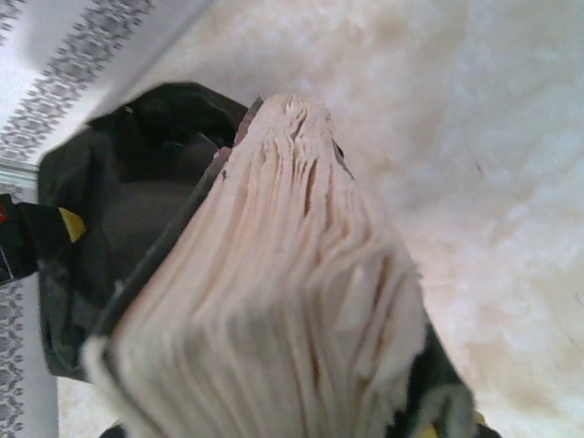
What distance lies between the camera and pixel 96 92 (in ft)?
2.377

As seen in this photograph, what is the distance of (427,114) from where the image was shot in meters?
0.339

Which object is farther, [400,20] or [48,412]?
[48,412]

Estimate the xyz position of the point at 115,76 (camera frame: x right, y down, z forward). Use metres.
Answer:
(-0.310, -0.250, 0.701)

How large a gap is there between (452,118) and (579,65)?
9.0 cm

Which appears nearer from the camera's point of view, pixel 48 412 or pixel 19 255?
pixel 19 255

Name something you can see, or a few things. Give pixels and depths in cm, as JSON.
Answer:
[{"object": "bench", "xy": [502, 182], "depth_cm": 29.4}, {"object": "bag", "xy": [111, 212], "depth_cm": 40.9}, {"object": "book", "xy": [281, 313], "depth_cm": 6.3}]

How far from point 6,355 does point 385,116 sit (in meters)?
0.803

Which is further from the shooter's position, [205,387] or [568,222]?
[568,222]

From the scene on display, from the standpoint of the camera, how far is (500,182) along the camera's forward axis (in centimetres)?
29.5

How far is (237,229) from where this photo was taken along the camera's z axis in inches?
2.84

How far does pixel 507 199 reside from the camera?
291mm

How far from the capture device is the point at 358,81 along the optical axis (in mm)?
389

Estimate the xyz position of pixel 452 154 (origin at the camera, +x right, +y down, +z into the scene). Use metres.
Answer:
(0.132, -0.053, 0.321)

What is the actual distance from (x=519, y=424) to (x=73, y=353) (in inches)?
17.36

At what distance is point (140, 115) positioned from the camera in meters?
0.431

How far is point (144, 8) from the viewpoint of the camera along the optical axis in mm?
592

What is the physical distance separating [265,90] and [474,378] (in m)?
0.366
